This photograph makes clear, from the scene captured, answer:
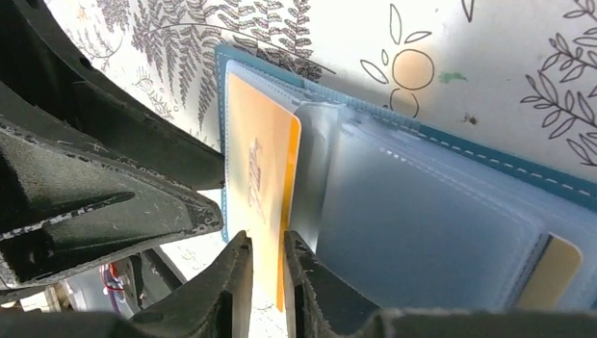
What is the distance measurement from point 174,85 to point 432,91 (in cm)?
15.0

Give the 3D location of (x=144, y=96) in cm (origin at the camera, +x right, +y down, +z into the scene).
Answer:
(-9.6, -4.5, 25.6)

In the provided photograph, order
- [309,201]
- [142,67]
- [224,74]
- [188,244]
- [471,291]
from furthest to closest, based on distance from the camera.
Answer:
[188,244] > [142,67] > [224,74] > [309,201] > [471,291]

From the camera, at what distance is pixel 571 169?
9.4cm

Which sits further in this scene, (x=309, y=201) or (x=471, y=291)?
(x=309, y=201)

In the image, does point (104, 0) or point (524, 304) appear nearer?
point (524, 304)

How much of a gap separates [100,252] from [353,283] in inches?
3.87

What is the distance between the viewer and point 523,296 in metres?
0.10

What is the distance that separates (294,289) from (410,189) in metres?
0.04

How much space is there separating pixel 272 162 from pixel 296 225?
0.03 m

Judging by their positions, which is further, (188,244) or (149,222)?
(188,244)

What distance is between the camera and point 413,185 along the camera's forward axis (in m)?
0.11

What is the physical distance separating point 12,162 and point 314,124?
107mm

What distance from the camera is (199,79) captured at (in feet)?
0.66

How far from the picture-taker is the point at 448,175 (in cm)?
10.0

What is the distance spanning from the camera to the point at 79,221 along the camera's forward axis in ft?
0.51

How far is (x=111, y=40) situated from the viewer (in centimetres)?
27.2

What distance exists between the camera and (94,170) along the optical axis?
0.14 metres

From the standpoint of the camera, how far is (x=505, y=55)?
0.320 ft

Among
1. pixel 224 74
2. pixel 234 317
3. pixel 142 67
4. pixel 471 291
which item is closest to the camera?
pixel 234 317

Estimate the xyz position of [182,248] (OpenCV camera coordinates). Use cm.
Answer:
(-8.0, 5.5, 27.9)

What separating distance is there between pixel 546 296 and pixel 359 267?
52mm

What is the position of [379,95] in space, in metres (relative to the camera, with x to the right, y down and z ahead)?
(0.024, -0.021, 0.125)
